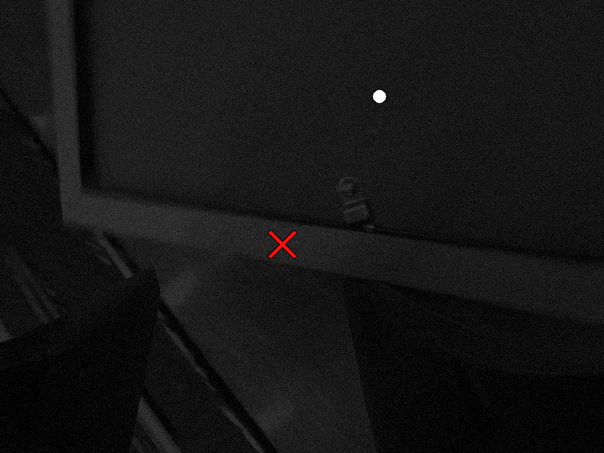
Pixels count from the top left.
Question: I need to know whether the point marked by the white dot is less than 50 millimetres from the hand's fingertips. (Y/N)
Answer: N

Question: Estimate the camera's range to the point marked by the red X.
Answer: I'd say 152 millimetres.

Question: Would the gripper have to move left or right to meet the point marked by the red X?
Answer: It's right for the point marked by the red X.

